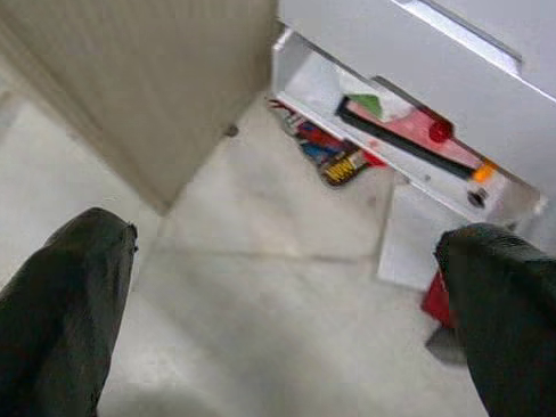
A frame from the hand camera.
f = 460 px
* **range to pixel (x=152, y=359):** 66 centimetres.
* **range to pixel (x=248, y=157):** 73 centimetres.
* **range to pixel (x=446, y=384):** 67 centimetres.
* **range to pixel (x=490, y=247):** 9 centimetres.
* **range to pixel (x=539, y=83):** 39 centimetres.
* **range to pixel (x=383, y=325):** 68 centimetres.
